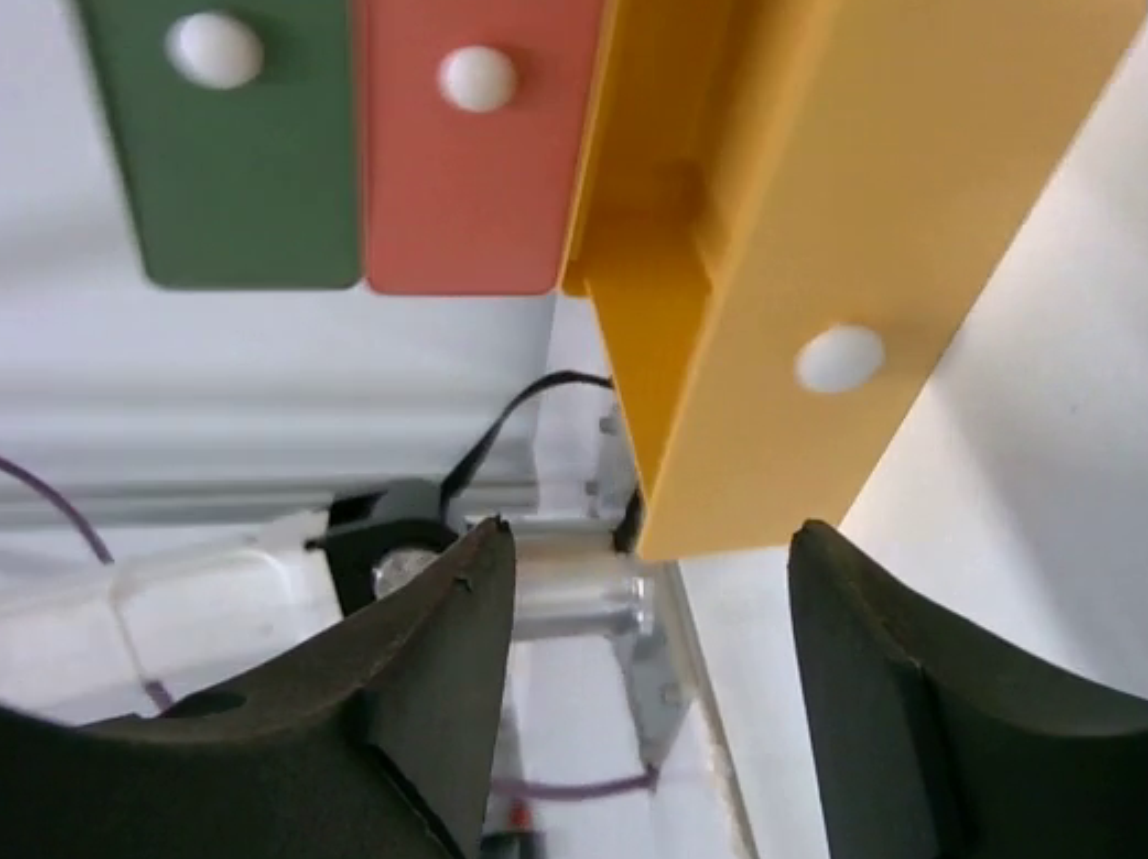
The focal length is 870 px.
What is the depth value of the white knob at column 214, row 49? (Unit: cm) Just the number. 24.0
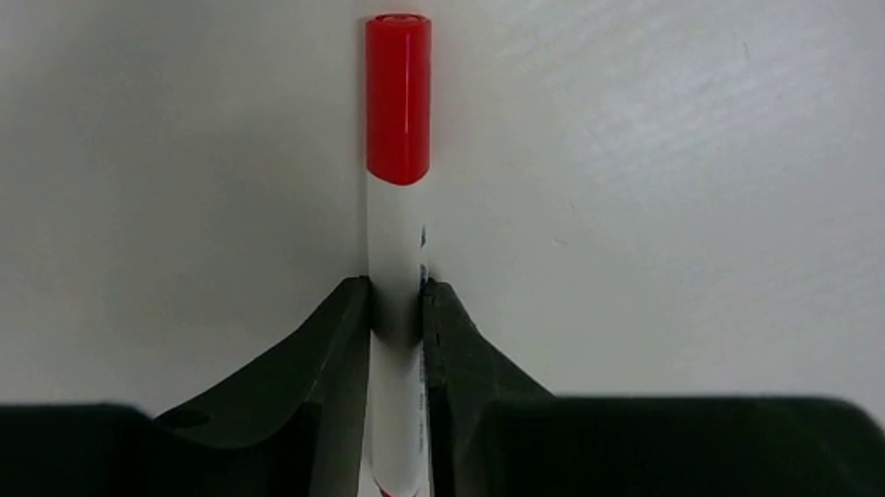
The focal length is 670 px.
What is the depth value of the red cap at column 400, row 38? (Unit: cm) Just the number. 11.6
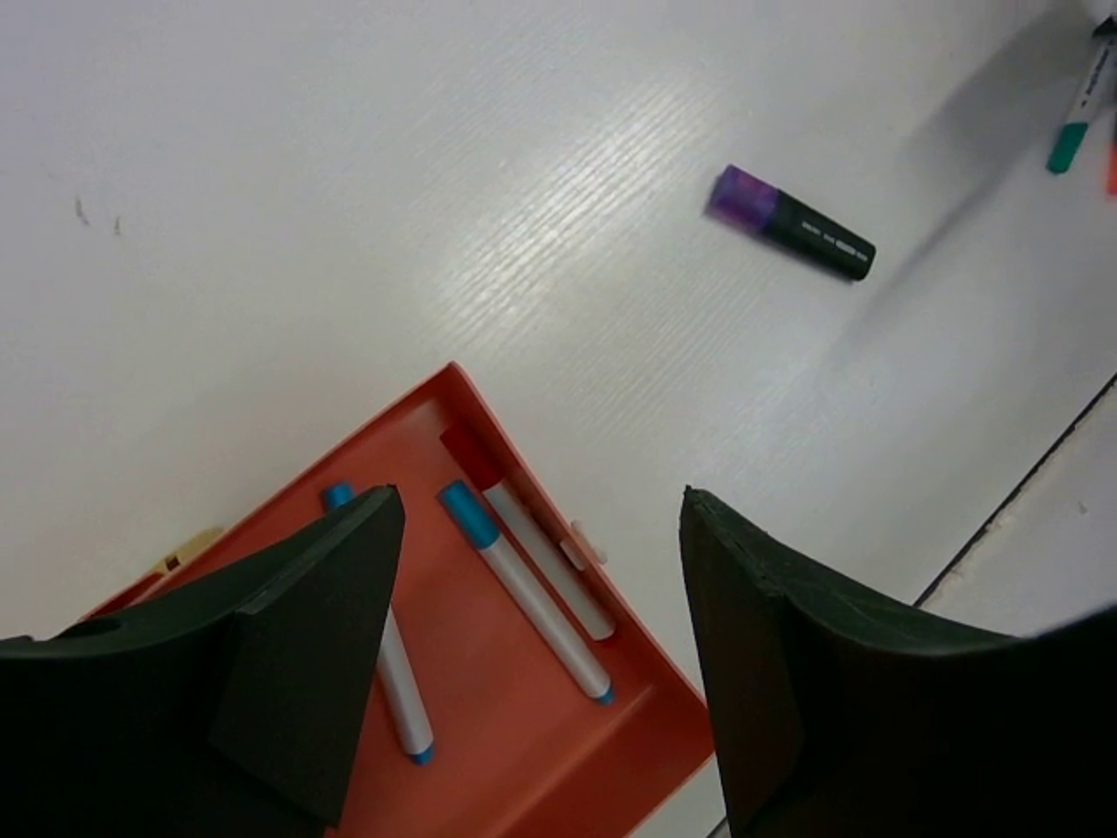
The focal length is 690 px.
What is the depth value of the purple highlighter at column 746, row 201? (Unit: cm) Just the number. 37.8
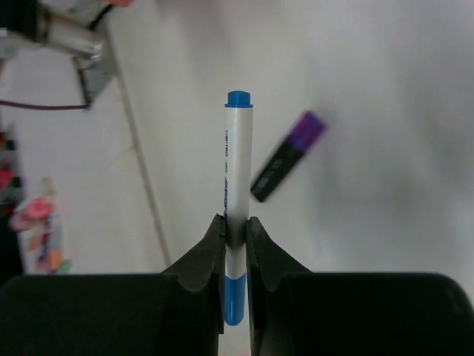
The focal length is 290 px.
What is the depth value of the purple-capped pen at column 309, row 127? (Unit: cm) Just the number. 26.7
